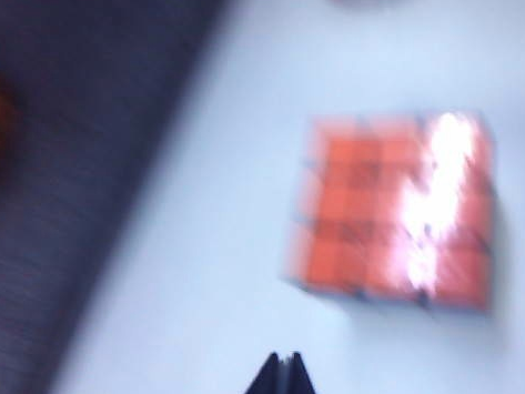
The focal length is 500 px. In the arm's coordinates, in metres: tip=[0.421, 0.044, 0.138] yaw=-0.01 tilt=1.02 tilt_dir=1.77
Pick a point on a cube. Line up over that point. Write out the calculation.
Cube: pixel (397, 212)
Where the gripper would land: (398, 383)
Offset right in the picture ≈ 0.014 m
Offset up in the picture ≈ 0.046 m
Picture right, in the arm's axes = (cos(yaw), sin(yaw)) = (cos(-0.01), sin(-0.01)) = (1.000, -0.010)
Picture up, in the arm's axes = (-sin(yaw), cos(yaw)) = (0.010, 1.000)
Move = offset right × picture right + offset up × picture up = 0.014 × (1.000, -0.010) + 0.046 × (0.010, 1.000) = (0.014, 0.046) m
Goal = tip + move = (0.421, 0.044) + (0.014, 0.046) = (0.435, 0.090) m
Length of the move = √(0.014² + 0.046²) = 0.048 m
Already lined up (within 0.02 m)? 0.048 ≥ 0.02, so no
